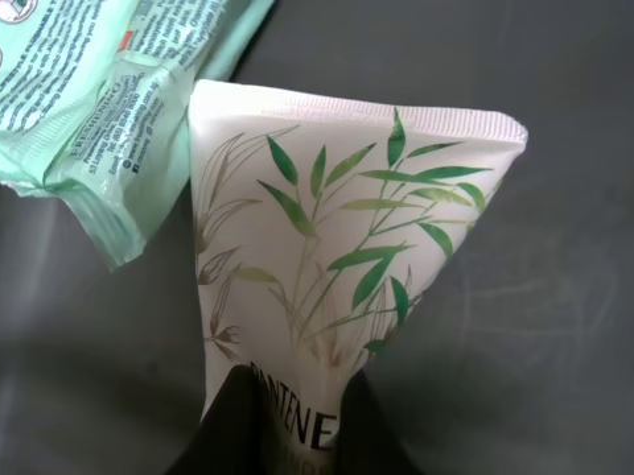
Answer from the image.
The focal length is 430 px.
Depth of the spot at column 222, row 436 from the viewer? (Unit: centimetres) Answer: Its depth is about 6.4 cm.
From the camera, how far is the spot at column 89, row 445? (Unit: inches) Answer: Its depth is about 5.1 in.
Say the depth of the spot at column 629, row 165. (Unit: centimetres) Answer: The camera is 10.5 cm from the spot at column 629, row 165.
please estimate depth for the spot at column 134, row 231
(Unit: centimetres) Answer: Looks like 9.7 cm.
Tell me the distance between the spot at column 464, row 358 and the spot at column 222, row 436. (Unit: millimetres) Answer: It's about 69 mm.
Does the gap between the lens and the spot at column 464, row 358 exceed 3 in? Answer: yes
